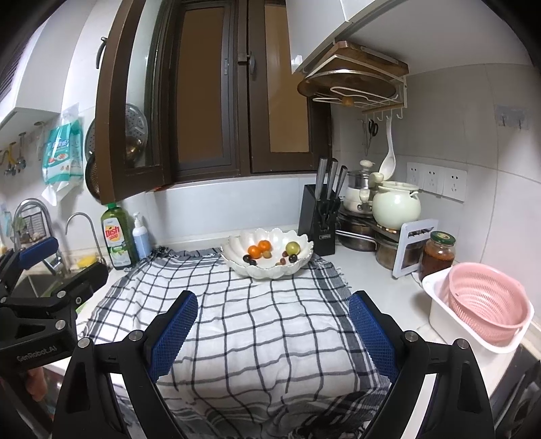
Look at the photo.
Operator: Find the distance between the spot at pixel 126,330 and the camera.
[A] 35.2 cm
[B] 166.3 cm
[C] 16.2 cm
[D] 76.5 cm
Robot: A
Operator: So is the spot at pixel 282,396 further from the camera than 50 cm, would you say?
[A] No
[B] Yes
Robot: A
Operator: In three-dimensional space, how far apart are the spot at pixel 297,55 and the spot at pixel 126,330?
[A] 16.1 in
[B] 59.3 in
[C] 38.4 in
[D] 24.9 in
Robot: C
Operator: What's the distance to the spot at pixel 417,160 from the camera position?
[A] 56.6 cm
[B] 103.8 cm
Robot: A
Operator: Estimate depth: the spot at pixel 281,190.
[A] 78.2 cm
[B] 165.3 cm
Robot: A
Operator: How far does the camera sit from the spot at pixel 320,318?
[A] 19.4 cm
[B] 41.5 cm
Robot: B
